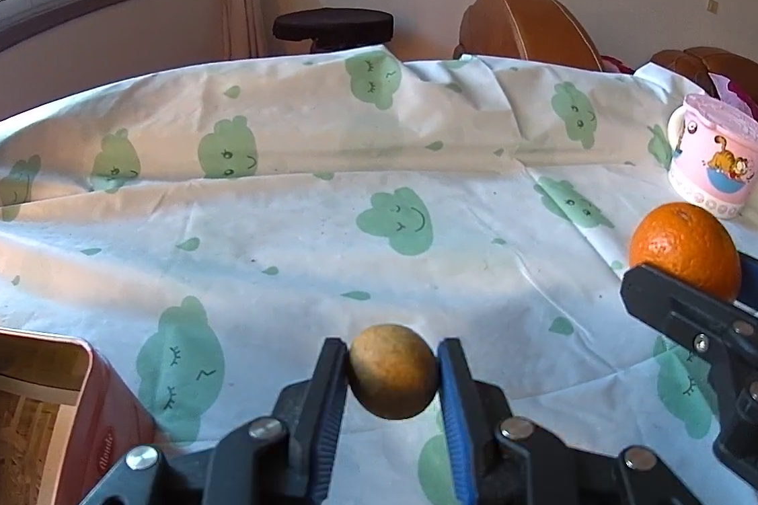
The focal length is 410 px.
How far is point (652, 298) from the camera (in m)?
0.108
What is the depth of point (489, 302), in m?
0.194
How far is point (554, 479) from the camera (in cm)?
6.2
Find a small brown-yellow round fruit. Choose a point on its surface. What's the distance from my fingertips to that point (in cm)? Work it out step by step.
Where the fingertips would meet: pixel (390, 354), depth ≈ 13.1 cm
Small brown-yellow round fruit: pixel (393, 364), depth ≈ 10.4 cm
Ahead = object depth - fingertip depth = 10.4 - 13.1 = -2.7 cm
Right of the fingertips ≈ 0.1 cm
Down from the fingertips ≈ -0.4 cm
Total distance = sqrt(ahead^2 + right^2 + down^2) = sqrt((-2.7)^2 + 0.1^2 + (-0.4)^2) = 2.7 cm
